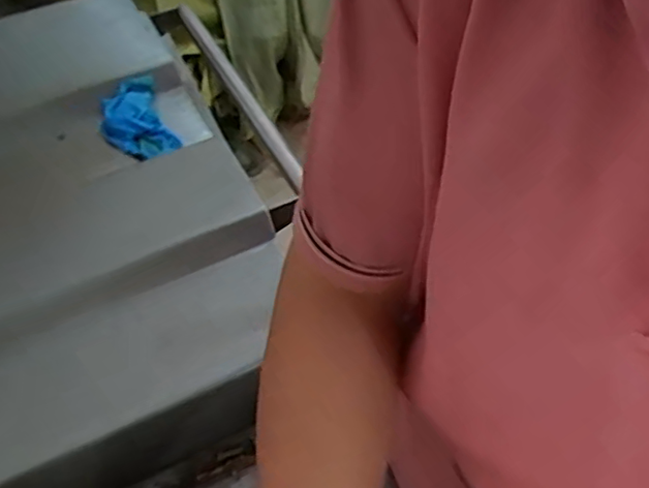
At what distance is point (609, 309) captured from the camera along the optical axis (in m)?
0.234

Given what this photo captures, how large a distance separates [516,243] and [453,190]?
3.3 centimetres

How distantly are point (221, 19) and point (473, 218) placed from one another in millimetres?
1455

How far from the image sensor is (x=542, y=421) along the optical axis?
11.14 inches

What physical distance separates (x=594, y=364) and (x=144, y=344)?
40.2cm

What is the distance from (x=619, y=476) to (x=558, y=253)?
0.103 m

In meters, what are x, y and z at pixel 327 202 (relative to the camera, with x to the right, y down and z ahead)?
(0.001, -0.021, 0.326)

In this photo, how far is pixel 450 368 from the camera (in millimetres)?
314

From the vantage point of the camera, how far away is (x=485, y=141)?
238 mm

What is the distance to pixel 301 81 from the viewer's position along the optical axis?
1816 mm

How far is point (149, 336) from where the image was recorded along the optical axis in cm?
55.4

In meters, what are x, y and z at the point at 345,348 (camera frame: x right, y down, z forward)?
(0.012, 0.061, 0.369)

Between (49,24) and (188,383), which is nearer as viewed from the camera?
(188,383)

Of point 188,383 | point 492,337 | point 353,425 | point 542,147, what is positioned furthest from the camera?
point 188,383

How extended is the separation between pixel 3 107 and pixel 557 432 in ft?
2.126

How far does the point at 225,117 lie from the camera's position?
1.692 m

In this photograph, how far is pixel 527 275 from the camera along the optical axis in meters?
0.254

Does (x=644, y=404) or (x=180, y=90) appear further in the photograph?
(x=180, y=90)

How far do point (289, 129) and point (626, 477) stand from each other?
1691 mm

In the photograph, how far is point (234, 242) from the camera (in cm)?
63.0

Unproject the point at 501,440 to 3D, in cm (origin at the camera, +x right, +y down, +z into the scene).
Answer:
(8.8, 9.7, 31.5)

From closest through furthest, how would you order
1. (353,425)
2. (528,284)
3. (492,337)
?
(528,284) → (492,337) → (353,425)
